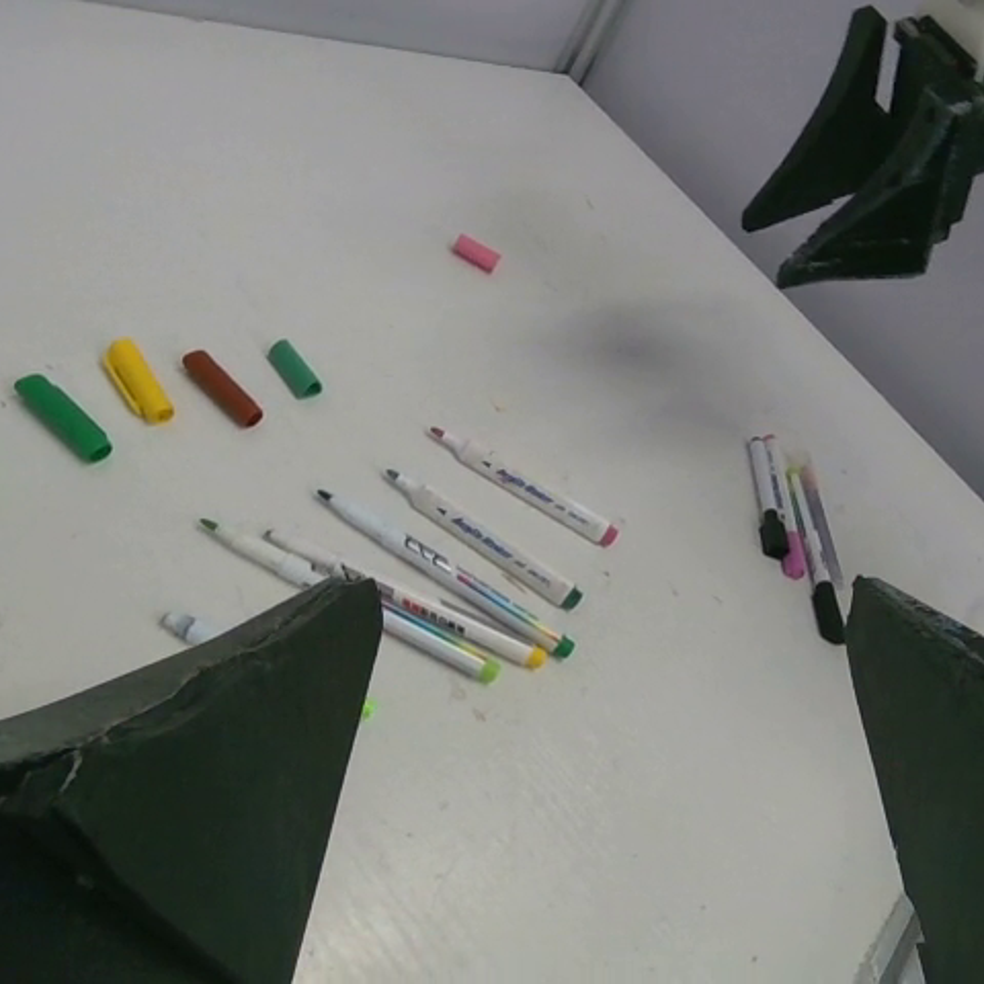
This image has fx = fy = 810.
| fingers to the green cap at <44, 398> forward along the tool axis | 14.7 centimetres |
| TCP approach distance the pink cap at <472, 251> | 38.8 centimetres |
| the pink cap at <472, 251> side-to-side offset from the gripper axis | 9.6 centimetres left |
